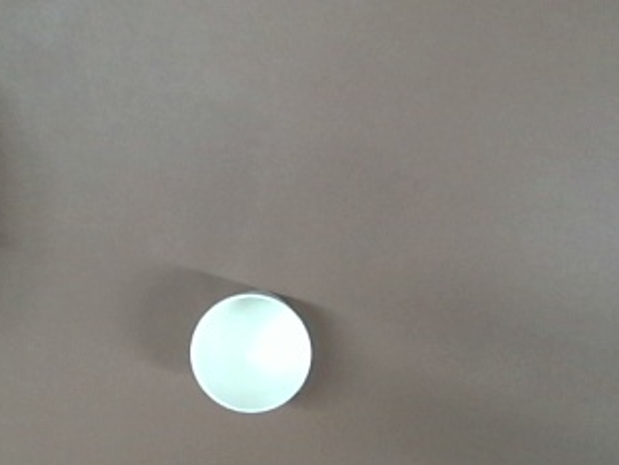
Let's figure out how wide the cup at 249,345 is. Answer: 7.7 centimeters
